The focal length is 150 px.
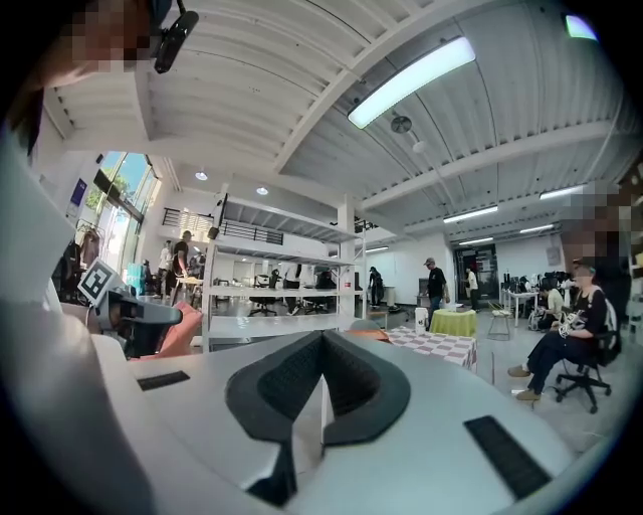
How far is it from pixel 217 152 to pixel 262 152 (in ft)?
2.246

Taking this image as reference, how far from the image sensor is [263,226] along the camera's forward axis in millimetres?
2047

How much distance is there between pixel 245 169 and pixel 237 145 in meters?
0.378

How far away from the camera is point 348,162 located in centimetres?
212.8

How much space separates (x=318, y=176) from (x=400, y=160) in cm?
137.1

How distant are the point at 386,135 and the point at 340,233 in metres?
1.500

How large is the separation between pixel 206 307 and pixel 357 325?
132.4 centimetres

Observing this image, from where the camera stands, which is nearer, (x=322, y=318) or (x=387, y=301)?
(x=322, y=318)

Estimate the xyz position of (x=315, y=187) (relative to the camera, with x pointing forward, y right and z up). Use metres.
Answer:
(2.605, -0.146, 1.245)

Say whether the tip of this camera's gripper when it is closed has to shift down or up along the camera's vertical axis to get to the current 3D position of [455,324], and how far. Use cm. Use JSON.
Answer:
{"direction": "down", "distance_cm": 83.0}

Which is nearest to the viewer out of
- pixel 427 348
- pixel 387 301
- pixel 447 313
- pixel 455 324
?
pixel 427 348

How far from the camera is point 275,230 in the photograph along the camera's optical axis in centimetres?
221.9

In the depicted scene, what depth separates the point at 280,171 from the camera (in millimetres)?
2181

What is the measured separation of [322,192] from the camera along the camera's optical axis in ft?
8.815

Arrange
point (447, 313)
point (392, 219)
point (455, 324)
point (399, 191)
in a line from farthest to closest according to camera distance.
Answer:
point (392, 219), point (399, 191), point (447, 313), point (455, 324)

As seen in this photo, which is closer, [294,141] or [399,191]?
[294,141]

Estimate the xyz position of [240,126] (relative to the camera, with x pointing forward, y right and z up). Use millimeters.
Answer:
(1420, -1055, 1645)

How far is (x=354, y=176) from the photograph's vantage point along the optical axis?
2.460m

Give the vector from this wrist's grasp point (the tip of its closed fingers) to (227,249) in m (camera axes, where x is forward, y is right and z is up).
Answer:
(1.470, -1.107, 0.125)

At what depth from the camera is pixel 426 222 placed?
12.606 feet

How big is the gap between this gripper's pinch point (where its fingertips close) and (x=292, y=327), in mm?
1725

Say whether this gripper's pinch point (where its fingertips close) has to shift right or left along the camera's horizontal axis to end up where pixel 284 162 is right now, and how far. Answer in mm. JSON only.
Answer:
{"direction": "left", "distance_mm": 544}

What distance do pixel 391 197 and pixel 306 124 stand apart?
1992 mm

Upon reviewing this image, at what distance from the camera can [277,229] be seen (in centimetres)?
216.0

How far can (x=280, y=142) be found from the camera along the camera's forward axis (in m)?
1.757

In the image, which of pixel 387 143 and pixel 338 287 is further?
pixel 338 287

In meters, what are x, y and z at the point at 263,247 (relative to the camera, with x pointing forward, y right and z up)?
(1.441, -0.598, 0.082)
